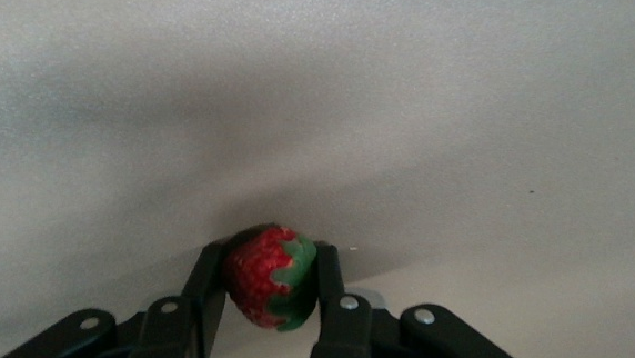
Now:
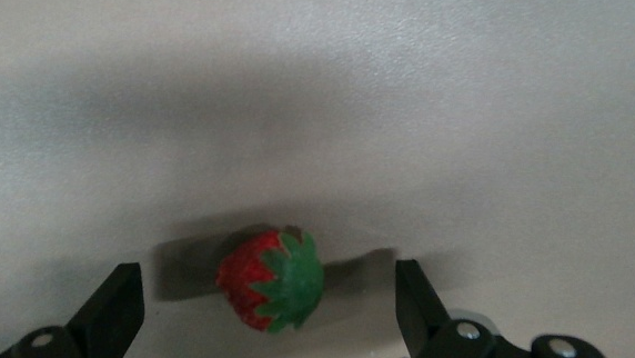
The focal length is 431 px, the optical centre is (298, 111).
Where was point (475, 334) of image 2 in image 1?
on the gripper
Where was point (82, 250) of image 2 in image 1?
out of view
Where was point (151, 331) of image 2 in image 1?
out of view
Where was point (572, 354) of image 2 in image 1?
on the gripper
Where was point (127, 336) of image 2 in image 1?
on the gripper
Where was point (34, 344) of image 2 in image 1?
on the gripper
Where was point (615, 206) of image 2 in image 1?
out of view
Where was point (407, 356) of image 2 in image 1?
on the gripper
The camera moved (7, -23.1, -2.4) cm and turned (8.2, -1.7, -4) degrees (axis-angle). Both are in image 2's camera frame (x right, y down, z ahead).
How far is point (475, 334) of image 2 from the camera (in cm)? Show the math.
Match in image 1: it moves with the camera, so can't triangulate
Depth ≈ 10.1 cm
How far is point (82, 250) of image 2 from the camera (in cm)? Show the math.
Match in image 1: out of view, so can't triangulate
Depth ≈ 15.4 cm
